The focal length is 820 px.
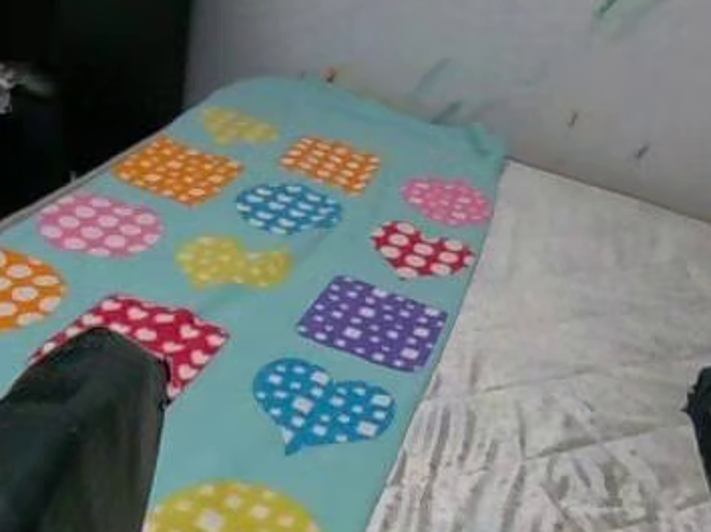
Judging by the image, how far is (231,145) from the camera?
1.098 meters

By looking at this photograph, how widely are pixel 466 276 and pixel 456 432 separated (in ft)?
0.914

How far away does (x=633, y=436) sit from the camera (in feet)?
2.447

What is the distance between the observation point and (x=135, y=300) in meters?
0.769

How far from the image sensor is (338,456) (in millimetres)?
642

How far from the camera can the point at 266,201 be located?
0.986 meters

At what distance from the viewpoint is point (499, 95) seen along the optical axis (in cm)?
131.2

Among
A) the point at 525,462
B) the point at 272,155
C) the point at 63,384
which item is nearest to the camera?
the point at 63,384

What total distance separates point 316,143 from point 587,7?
44.8 cm

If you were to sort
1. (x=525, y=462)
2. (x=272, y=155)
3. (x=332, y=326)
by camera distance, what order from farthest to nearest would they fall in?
1. (x=272, y=155)
2. (x=332, y=326)
3. (x=525, y=462)

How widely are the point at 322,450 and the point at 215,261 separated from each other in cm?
28.4

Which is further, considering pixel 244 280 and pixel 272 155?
pixel 272 155

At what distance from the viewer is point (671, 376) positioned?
0.851 meters

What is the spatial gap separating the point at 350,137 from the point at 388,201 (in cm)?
18.5

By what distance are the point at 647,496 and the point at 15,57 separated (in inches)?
37.67

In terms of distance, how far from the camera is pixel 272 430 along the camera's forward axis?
0.652 m

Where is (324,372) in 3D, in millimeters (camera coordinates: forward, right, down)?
(733, -28, 96)

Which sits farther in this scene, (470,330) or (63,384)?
(470,330)

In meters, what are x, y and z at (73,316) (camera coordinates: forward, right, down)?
(0.729, -0.250, 0.045)

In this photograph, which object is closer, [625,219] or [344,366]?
[344,366]

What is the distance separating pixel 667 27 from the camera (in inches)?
47.38

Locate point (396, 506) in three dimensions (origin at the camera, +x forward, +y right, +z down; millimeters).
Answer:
(608, 31, 182)

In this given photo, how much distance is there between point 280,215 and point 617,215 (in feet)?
1.701
